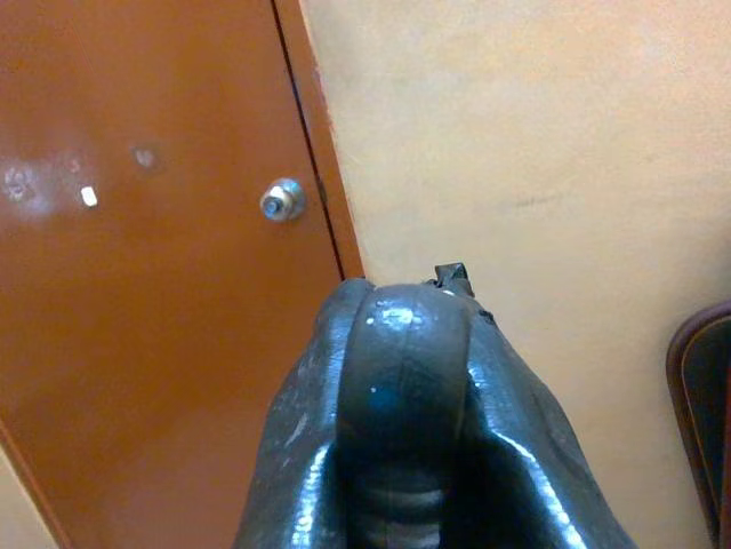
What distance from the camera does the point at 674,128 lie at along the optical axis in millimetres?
558

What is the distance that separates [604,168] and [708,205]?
0.136 meters

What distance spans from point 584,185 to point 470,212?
14.7 centimetres

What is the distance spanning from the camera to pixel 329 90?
61.7 cm

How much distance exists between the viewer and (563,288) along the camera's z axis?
65.6 cm

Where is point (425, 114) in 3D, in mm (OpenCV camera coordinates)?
(74, -193, 602)

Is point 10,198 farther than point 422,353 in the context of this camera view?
Yes

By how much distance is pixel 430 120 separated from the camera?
0.604 meters

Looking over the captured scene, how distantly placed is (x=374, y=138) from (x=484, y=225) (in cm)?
19.2

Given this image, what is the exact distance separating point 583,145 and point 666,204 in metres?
0.132

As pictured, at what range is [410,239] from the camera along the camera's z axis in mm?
669

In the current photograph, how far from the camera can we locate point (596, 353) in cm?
68.2

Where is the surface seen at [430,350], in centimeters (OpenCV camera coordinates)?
(0.8, 1.1, 5.9)

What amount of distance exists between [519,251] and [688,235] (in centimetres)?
20.9

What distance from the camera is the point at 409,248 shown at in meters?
0.675

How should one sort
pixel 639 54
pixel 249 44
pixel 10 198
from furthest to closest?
pixel 10 198, pixel 249 44, pixel 639 54

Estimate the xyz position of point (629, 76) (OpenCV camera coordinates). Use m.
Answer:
(0.304, -0.219, 0.543)

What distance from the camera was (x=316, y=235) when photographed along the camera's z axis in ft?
2.259

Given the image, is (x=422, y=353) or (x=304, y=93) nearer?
(x=422, y=353)

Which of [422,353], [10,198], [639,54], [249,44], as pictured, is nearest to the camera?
[422,353]

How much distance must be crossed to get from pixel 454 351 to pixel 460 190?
591 millimetres

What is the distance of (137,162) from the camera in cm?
71.5

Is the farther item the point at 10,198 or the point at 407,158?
the point at 10,198
